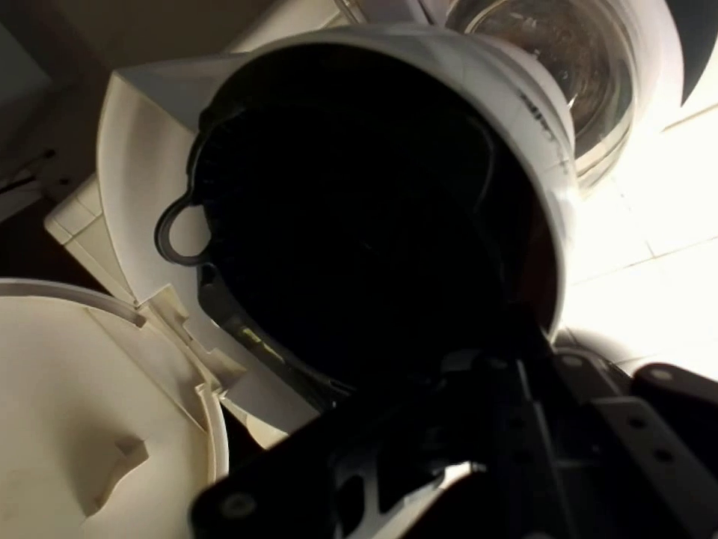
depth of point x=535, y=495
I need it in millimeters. 77 millimeters from the camera.
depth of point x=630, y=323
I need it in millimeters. 538 millimeters from the camera.
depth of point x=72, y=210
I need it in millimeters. 769 millimeters from the camera.
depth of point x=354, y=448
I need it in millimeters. 100 millimeters from the camera.
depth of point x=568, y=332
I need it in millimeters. 577 millimeters from the camera.
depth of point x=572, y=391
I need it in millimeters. 113 millimeters from the camera.
